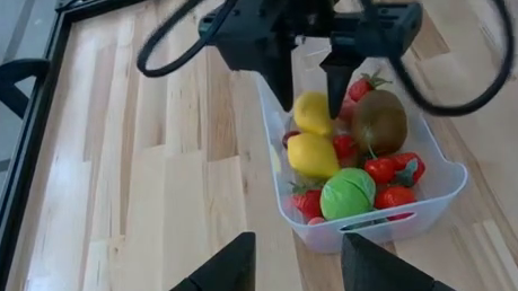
Q1. Looking at the picture, what's the actual width of the brown kiwi at (380, 117)?
A1. 1.9 inches

Q2. Depth of the brown kiwi at (380, 117) from the viewer?
A2. 13.0 inches

Q3. Tell me the distance from the viewpoint to the toy produce at (349, 190).
A3. 11.9 inches

